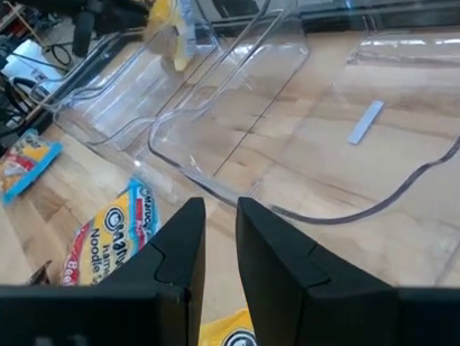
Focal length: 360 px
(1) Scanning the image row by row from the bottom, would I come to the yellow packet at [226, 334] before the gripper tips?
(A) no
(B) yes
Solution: B
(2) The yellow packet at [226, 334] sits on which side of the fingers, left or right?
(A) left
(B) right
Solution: B
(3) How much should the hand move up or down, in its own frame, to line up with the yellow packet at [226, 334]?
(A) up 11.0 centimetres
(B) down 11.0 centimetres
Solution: B
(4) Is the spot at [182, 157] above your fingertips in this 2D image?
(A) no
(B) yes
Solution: B
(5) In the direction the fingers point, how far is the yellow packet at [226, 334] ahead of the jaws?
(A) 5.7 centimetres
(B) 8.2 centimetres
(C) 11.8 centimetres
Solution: A
